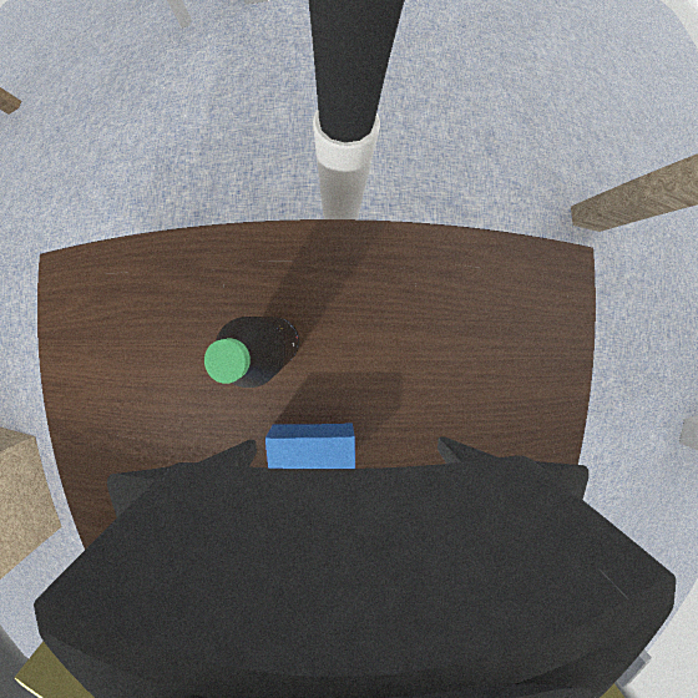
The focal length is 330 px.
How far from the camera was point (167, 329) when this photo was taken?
0.399m

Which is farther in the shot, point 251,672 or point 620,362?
point 620,362

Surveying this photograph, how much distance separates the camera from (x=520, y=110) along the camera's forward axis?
3.660ft

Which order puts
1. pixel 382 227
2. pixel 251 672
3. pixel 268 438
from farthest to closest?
pixel 382 227
pixel 268 438
pixel 251 672

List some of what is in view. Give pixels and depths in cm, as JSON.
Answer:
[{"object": "bottle", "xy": [259, 347], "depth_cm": 24.6}, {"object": "block", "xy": [310, 446], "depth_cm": 37.0}]

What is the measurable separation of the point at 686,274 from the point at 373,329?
88.84 inches

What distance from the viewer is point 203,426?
414 millimetres

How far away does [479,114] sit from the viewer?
1.114 metres

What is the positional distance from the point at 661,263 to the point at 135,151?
2745 mm

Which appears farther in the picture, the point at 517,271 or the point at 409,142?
the point at 409,142

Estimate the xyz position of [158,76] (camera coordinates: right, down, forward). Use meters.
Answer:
(-0.929, -1.332, 1.023)

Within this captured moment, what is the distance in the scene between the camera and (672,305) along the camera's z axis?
1242 millimetres

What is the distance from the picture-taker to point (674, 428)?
4.332 ft

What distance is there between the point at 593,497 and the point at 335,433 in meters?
1.790

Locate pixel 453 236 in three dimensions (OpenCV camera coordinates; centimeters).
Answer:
(13.8, -14.9, 40.4)

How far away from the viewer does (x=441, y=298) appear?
411 millimetres

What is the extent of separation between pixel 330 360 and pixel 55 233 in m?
1.650

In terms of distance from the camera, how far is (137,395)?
1.331ft
